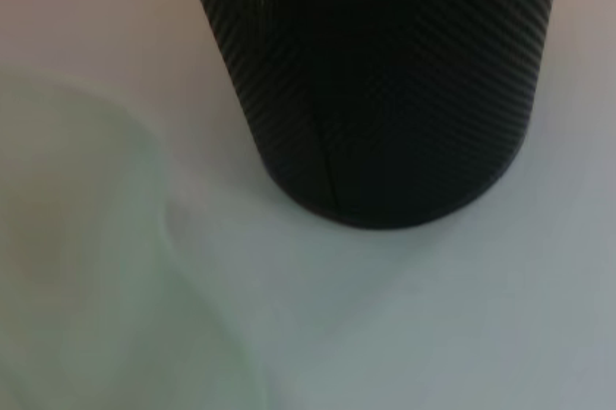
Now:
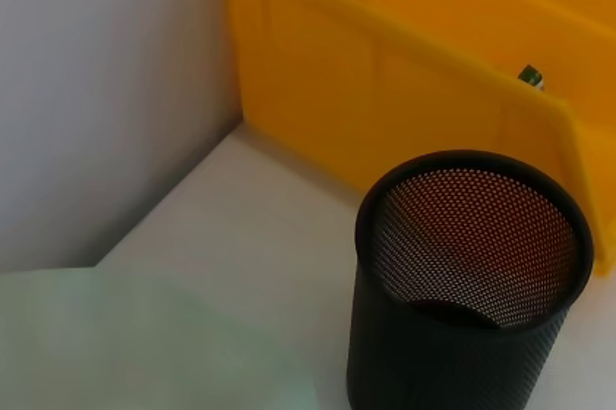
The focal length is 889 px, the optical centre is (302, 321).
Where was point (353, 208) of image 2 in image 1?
out of view
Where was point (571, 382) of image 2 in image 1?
[604, 50]
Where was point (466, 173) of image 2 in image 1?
out of view
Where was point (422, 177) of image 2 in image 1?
out of view
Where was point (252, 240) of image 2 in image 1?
out of view
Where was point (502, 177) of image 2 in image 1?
out of view
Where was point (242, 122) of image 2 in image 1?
out of view
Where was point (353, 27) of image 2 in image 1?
out of view
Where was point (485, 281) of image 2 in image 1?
out of view
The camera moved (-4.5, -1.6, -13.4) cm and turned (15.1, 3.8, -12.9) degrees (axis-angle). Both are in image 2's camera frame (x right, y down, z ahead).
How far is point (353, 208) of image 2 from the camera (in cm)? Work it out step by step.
Match in image 1: out of view, so can't triangulate
Depth ~ 45.2 cm
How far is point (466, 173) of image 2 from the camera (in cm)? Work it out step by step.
Match in image 1: out of view, so can't triangulate
Depth ~ 33.8 cm
